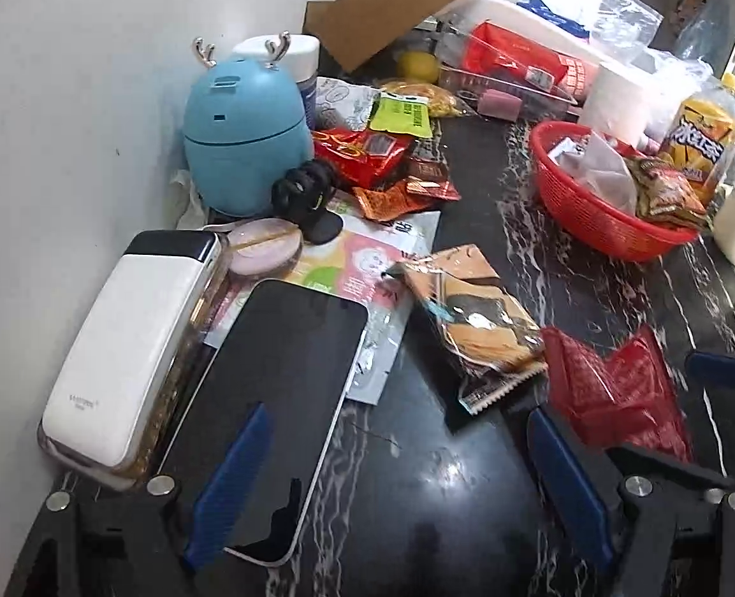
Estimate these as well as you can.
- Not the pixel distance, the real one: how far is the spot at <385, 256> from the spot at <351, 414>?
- 4.3 inches.
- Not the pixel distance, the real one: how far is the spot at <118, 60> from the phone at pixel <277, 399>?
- 8.0 inches.
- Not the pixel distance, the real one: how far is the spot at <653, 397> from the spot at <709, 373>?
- 2.0 inches.
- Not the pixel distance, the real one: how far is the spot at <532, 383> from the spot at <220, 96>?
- 9.6 inches.
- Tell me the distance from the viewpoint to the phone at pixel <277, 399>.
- 7.0 inches.
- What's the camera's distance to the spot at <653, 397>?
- 5.7 inches.
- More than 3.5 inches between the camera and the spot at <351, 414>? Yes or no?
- Yes.
